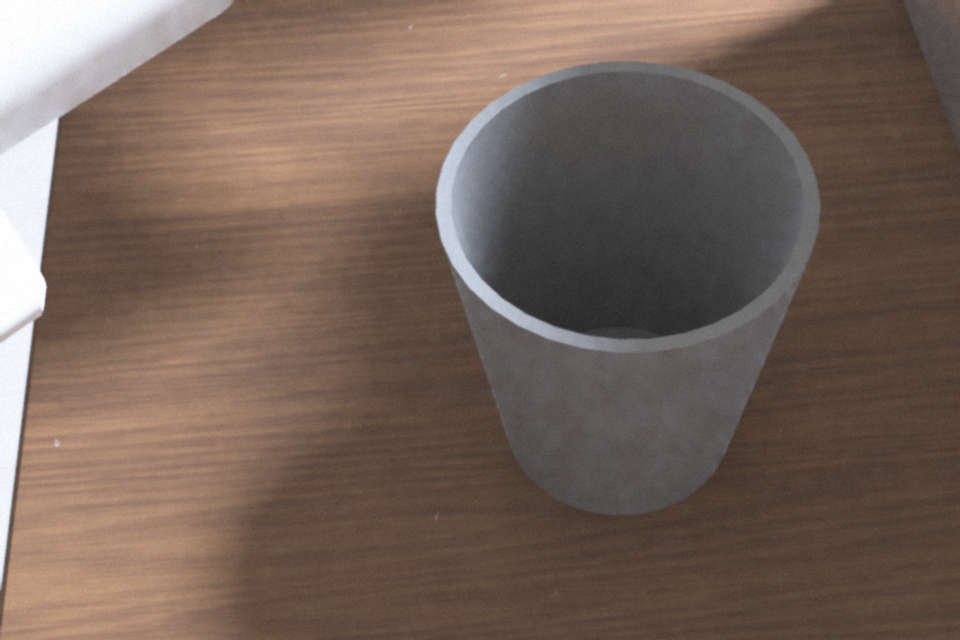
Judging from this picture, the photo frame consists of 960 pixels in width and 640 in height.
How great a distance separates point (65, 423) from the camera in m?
0.40

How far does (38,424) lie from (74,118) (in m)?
0.10

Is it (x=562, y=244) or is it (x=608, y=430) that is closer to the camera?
(x=608, y=430)

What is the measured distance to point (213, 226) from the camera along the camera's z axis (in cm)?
43.6

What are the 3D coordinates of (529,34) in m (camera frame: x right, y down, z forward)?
(0.014, -0.081, 0.473)

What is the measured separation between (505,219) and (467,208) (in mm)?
21

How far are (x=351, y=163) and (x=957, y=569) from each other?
187 millimetres

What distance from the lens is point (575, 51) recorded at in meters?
0.47

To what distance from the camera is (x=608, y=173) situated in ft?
1.22

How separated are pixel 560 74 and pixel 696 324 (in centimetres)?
7.5

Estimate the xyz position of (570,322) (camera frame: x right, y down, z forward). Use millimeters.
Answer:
(22, 1, 401)

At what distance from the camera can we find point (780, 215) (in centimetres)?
34.4

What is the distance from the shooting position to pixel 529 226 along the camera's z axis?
0.37 meters

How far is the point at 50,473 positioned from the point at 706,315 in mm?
158

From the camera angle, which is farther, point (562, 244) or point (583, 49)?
point (583, 49)

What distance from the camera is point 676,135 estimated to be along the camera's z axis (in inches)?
14.18

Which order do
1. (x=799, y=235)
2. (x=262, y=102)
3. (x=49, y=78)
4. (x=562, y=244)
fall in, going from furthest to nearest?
(x=262, y=102) > (x=562, y=244) > (x=799, y=235) > (x=49, y=78)

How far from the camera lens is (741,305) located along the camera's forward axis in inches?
14.61

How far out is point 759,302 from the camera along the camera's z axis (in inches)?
12.36

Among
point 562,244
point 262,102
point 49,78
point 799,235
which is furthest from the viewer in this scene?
point 262,102

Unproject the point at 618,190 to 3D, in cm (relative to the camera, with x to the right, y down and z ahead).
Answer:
(3.1, -2.9, 37.5)

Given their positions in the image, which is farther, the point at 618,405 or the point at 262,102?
the point at 262,102

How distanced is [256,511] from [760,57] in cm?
19.1
